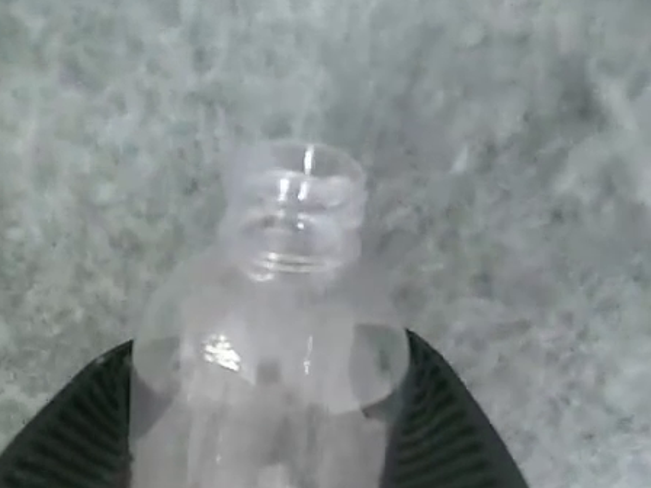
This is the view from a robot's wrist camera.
Along the camera's viewing axis, the surface at (x=381, y=362) is 124 mm out.
Along the camera's viewing axis, the surface at (x=176, y=92) is 113 mm out.
Along the camera's viewing axis, the surface at (x=565, y=159) is 131 mm out.
Along the camera's viewing axis, the surface at (x=146, y=285) is 124 mm out.
Along the camera's viewing axis, the surface at (x=423, y=209) is 129 mm out.
Along the camera's viewing axis, the surface at (x=342, y=240) is 120 mm out.
From where the picture was taken, the surface at (x=619, y=29) is about 123 mm away.
